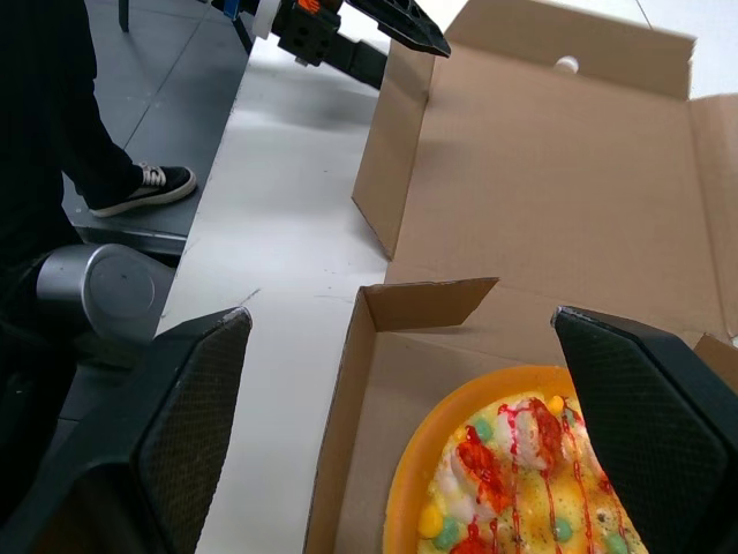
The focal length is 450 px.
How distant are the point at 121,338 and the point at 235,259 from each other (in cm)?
16.5

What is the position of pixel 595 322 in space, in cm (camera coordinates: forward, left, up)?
(8.6, -4.3, -0.8)

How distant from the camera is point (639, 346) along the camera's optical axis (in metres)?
0.073

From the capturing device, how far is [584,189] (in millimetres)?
310

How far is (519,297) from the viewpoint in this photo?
0.261 m

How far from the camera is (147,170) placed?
0.998 metres

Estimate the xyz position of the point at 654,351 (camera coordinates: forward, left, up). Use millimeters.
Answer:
(71, -45, -12)

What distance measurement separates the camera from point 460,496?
188mm

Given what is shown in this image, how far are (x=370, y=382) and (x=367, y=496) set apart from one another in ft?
0.171

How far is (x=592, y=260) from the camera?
280 mm

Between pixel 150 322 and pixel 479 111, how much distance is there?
31.3 centimetres

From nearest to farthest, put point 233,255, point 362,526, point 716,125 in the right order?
point 362,526
point 233,255
point 716,125

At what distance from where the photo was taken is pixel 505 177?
30.8 centimetres

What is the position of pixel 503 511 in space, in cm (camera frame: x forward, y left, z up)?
(18.7, -5.6, -9.7)

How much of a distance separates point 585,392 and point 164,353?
8.0 cm

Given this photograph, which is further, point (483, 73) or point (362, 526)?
point (483, 73)

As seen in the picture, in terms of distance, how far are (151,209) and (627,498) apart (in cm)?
111.5

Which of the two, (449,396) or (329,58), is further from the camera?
(329,58)

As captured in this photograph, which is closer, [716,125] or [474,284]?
[474,284]

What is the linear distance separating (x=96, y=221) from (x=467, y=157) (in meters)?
0.954

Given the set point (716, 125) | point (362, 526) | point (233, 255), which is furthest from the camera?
point (716, 125)

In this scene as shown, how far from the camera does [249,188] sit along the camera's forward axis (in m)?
0.285

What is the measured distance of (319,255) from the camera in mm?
263
